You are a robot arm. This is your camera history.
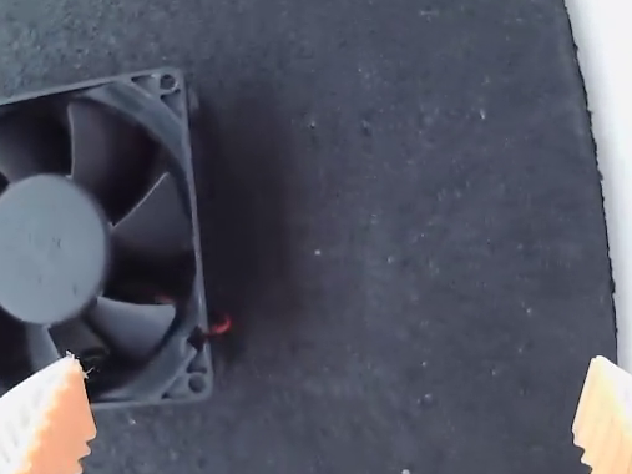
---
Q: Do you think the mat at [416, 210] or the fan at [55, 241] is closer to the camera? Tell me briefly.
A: The closer one is the fan.
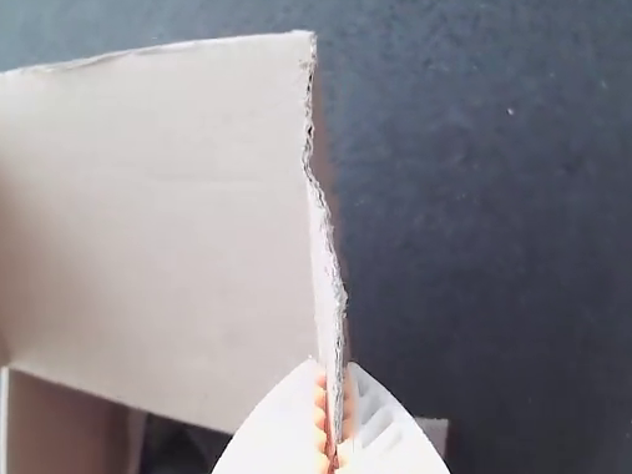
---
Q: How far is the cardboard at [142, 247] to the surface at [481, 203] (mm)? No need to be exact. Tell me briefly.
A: Roughly 146 millimeters.
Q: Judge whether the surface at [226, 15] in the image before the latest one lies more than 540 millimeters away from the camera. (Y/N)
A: N.
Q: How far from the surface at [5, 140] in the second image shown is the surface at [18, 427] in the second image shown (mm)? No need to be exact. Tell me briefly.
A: About 135 millimeters, straight-line.
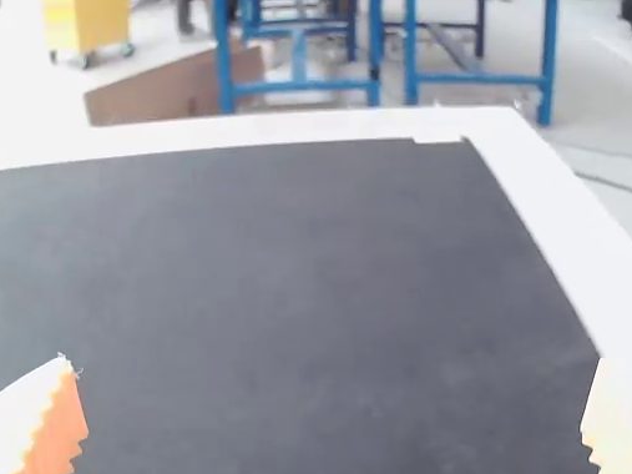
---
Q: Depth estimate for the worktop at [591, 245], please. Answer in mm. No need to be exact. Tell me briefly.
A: Roughly 670 millimeters.
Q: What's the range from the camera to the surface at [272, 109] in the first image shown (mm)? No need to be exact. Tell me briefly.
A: I'd say 216 millimeters.
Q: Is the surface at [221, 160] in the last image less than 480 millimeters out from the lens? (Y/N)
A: N.
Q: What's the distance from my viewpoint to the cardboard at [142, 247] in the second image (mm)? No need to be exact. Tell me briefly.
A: Approximately 213 millimeters.
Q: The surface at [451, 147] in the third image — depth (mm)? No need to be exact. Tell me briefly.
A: The camera is 903 millimeters from the surface at [451, 147] in the third image.
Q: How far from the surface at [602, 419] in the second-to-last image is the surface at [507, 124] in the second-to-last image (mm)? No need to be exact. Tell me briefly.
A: Around 132 millimeters, point to point.
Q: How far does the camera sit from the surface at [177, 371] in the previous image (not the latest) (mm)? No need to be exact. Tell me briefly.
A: Its depth is about 226 millimeters.
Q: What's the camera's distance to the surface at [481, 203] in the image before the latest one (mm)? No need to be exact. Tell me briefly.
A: Depth: 286 millimeters.
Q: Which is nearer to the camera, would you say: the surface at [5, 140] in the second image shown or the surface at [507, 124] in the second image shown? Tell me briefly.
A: Closer: the surface at [5, 140] in the second image shown
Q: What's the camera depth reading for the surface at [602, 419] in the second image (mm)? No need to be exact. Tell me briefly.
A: About 249 millimeters.
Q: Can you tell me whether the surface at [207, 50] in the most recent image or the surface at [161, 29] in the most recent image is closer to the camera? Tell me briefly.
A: The surface at [207, 50] in the most recent image is closest.
